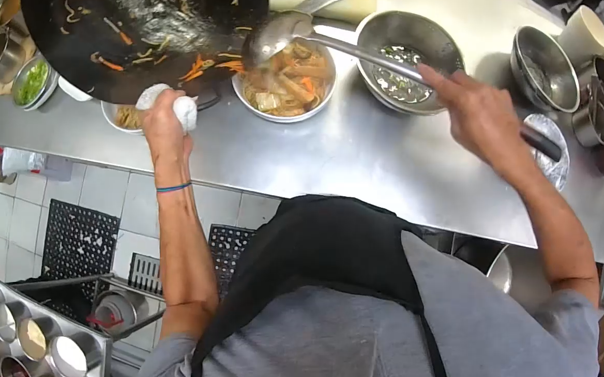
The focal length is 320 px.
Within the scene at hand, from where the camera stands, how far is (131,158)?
0.717 metres

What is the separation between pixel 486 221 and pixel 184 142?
60.0 cm

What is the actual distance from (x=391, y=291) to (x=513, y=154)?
0.732ft

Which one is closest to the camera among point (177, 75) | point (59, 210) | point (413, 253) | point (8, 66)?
point (413, 253)

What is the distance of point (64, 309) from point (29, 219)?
0.584 meters

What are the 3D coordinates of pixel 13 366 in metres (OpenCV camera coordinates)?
(-0.770, 0.499, 0.496)

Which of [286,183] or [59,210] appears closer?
[286,183]

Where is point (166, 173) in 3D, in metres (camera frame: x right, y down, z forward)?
(-0.184, -0.022, 0.410)

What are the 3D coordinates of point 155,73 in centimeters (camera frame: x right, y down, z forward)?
(-23.3, -19.2, 46.0)

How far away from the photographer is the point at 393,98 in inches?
23.46

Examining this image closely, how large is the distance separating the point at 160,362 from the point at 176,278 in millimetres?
155

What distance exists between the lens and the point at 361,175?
0.609 m

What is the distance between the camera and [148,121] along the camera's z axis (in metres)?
0.394

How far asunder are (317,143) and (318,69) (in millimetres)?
145

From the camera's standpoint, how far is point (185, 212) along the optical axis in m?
0.434

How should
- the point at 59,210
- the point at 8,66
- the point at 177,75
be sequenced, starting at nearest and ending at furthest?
1. the point at 177,75
2. the point at 8,66
3. the point at 59,210

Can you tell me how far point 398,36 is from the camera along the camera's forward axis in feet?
1.815

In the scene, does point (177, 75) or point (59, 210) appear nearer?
point (177, 75)

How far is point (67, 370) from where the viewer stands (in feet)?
1.607

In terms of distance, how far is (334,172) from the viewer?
0.612 meters

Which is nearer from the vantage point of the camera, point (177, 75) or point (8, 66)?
point (177, 75)

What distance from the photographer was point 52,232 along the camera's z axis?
4.352ft

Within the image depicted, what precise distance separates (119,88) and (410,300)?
0.458m
